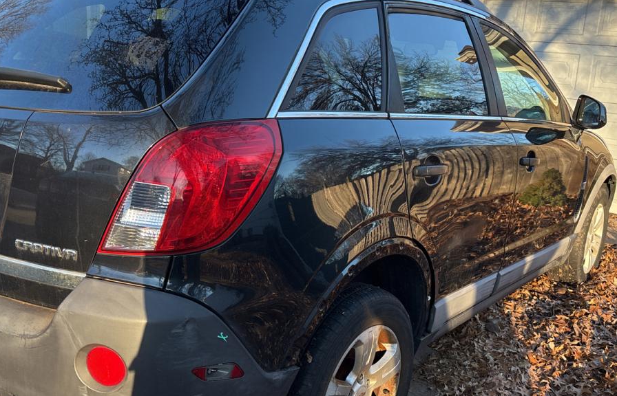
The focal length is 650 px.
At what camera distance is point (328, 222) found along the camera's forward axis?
87.5 inches

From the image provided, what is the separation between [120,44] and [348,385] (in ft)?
4.77

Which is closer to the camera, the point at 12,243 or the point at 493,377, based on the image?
the point at 12,243

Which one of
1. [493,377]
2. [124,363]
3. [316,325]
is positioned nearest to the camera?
[124,363]

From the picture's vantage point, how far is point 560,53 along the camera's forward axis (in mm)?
7872

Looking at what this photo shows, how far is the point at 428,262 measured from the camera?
112 inches

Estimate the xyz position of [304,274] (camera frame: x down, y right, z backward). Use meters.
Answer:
(0.25, -0.01, -2.15)

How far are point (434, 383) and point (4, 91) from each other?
8.17ft

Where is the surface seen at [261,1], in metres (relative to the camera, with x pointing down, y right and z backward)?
(-0.68, -0.16, -2.30)

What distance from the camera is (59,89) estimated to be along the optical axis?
215 centimetres

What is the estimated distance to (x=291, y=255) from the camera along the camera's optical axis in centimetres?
210

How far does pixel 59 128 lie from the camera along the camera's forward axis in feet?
6.76

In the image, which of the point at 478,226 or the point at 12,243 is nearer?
the point at 12,243

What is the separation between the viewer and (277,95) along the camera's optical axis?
2.18 metres

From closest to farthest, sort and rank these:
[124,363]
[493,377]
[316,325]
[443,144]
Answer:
[124,363] → [316,325] → [443,144] → [493,377]

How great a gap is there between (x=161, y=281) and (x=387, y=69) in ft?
4.53

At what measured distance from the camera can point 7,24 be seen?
8.17ft

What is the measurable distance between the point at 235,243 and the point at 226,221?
0.23ft

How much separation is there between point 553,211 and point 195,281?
277 centimetres

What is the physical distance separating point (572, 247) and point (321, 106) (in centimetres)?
304

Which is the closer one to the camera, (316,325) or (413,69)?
(316,325)

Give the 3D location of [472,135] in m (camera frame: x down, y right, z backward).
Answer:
(-0.30, 0.79, -3.10)

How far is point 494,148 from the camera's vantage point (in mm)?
3239
